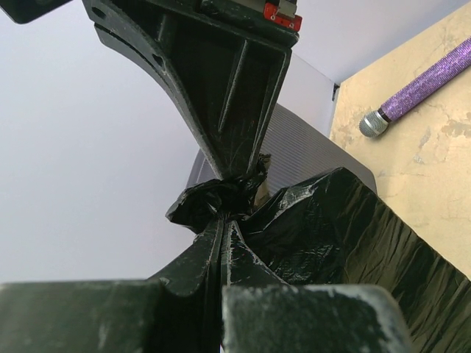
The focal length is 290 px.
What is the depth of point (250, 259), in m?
0.092
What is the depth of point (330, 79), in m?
0.862
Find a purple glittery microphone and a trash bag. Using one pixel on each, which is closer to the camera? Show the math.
Purple glittery microphone: at (373, 124), depth ≈ 57.1 cm
Trash bag: at (324, 231), depth ≈ 14.2 cm
Depths: 14.2 < 57.1
Closer to the camera: trash bag
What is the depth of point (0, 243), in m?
0.453
